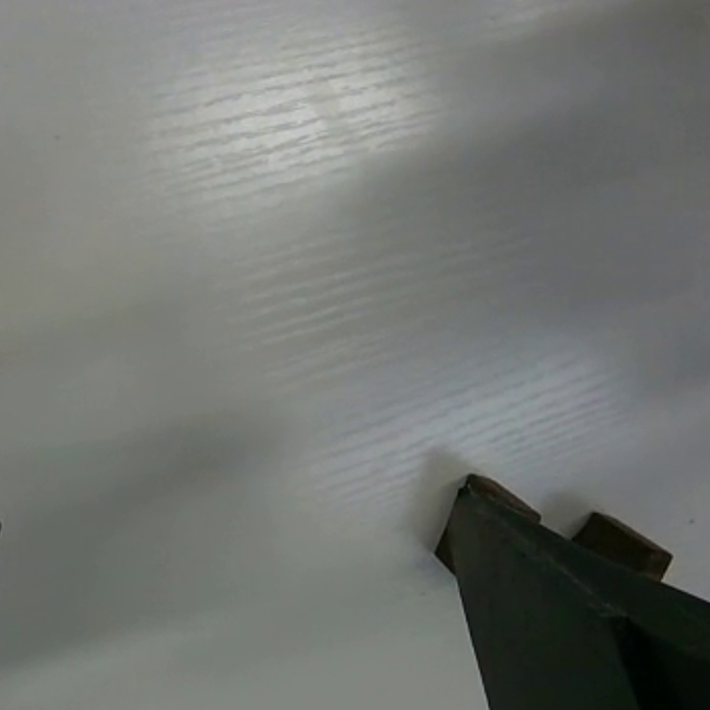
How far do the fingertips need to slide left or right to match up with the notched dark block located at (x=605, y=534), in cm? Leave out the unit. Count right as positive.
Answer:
+12.1
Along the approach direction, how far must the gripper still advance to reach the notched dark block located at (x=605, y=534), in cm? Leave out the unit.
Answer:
5.2
